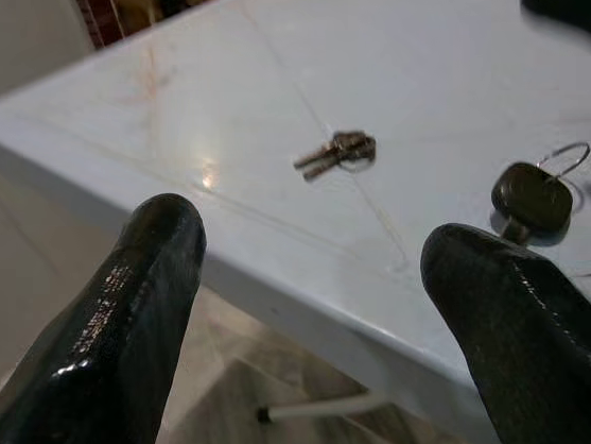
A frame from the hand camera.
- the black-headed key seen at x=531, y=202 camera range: 19.2 cm.
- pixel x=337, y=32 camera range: 40.5 cm.
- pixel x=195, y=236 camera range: 9.9 cm.
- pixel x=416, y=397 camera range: 16.6 cm.
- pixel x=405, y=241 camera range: 20.0 cm.
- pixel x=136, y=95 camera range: 34.9 cm.
